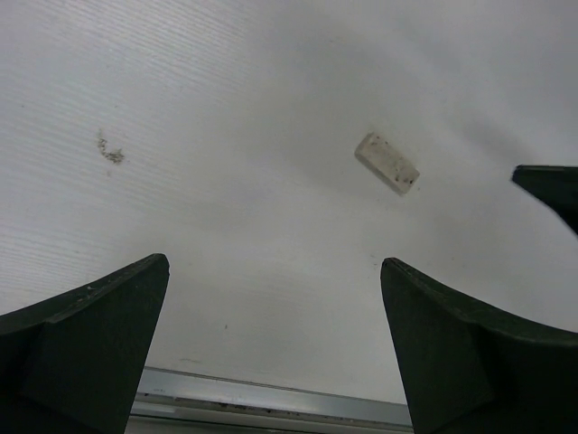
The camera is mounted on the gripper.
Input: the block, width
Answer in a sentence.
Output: For the block, the width is 2.4 cm.
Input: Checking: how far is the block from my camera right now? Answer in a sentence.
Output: The image puts the block at a depth of 27.0 cm.
